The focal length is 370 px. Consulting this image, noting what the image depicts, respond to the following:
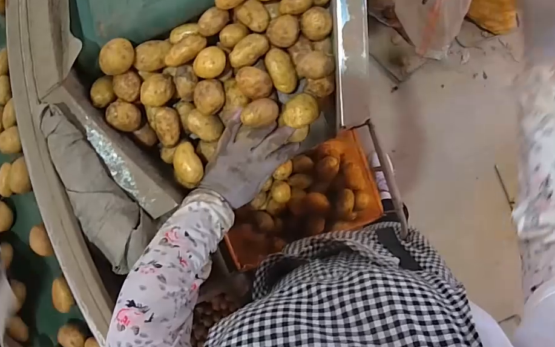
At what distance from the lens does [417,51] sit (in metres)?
1.29

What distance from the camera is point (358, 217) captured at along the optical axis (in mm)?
792

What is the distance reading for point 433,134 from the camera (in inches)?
52.66

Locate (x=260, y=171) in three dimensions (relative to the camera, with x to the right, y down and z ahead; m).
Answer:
(-0.025, -0.003, 0.548)

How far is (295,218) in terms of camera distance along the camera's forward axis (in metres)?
0.83

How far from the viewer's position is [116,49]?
46.3 centimetres

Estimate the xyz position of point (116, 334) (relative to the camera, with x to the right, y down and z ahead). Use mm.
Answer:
(-168, 153, 321)

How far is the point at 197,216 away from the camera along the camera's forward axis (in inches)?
19.37

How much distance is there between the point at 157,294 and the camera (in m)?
0.37

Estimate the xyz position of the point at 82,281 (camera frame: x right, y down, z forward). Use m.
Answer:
(-0.260, 0.131, 0.422)

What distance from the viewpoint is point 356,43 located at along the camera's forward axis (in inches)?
18.12

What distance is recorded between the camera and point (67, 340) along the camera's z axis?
1.437ft
